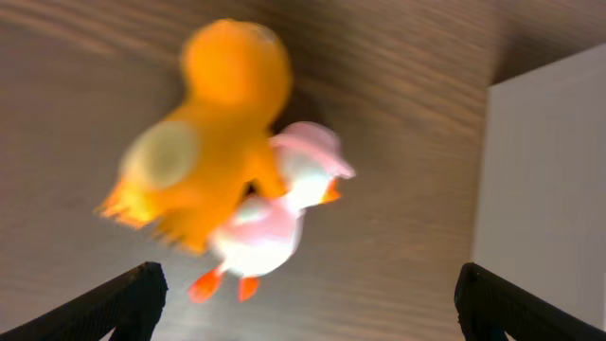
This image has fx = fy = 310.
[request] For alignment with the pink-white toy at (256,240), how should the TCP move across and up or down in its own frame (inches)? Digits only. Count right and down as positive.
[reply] -1.1, 1.7
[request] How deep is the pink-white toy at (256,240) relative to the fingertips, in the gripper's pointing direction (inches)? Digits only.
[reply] 2.9
